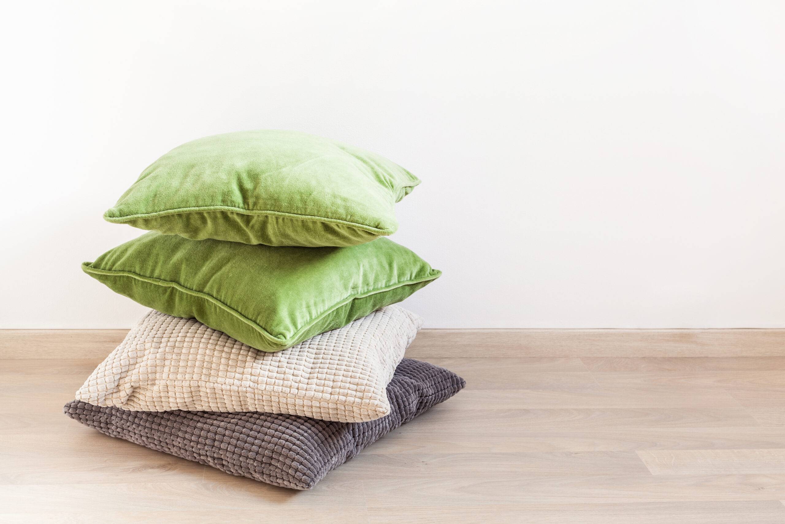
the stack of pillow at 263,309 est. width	0.54 m
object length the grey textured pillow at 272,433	0.54 m
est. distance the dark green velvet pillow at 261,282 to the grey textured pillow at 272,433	0.20 m
